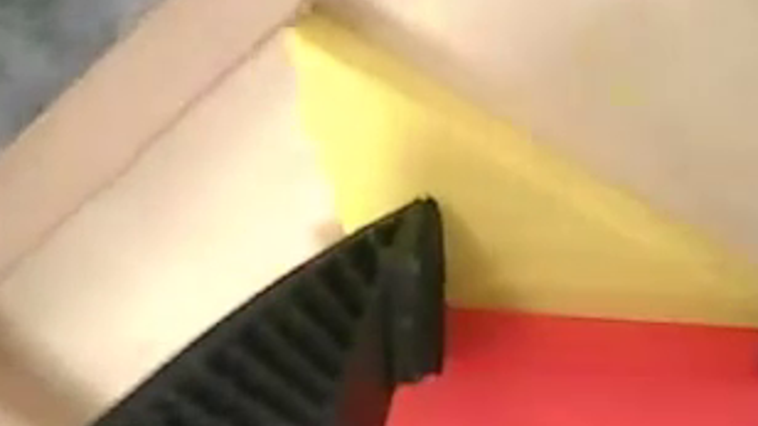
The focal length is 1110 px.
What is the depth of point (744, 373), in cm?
12.5
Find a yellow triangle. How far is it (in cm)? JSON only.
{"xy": [545, 237], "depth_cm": 12.3}
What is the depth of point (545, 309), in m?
0.128
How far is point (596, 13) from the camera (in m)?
0.118
